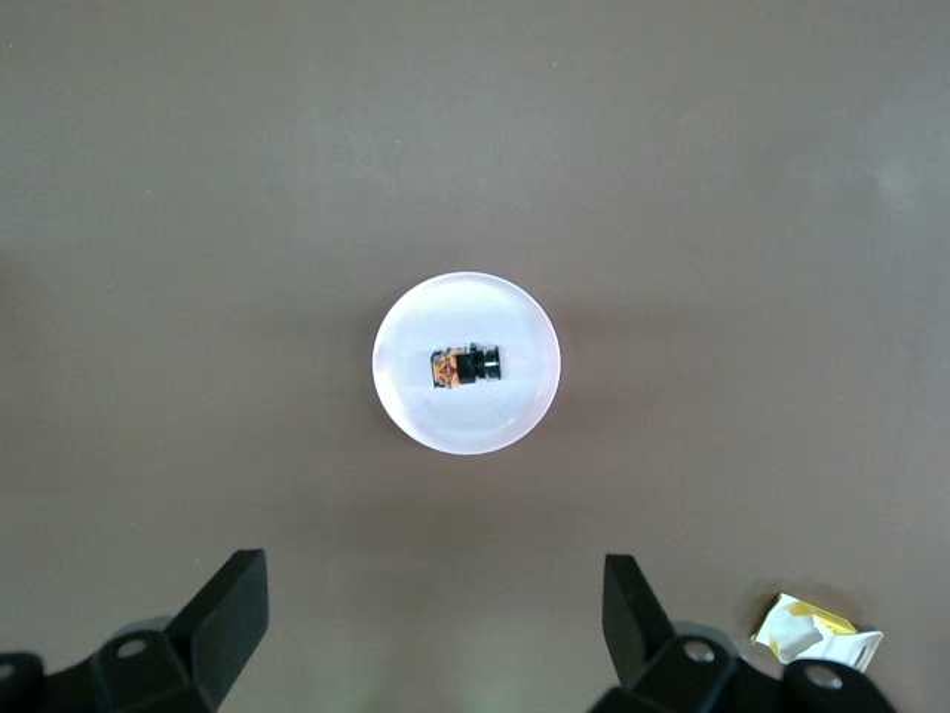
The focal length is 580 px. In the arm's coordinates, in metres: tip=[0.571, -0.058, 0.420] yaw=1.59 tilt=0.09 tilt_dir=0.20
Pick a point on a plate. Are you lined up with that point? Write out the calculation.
Plate: at (456, 308)
Going straight down, the gripper lands at: (457, 334)
Gap right in the picture: about -0.001 m
Gap up in the picture: about 0.026 m
Picture right, in the arm's axes = (cos(yaw), sin(yaw)) = (cos(1.59), sin(1.59)) = (-0.019, 1.000)
Picture up, in the arm's axes = (-sin(yaw), cos(yaw)) = (-1.000, -0.019)
Move = gap right * picture right + gap up * picture up = -0.001 * (-0.019, 1.000) + 0.026 * (-1.000, -0.019) = (-0.026, -0.001) m
New position = tip + move = (0.571, -0.058) + (-0.026, -0.001) = (0.545, -0.059) m
Length of the move = sqrt((-0.026)^2 + (-0.001)^2) = 0.026 m
Lined up (within 0.02 m)? 0.026 >= 0.02, so no
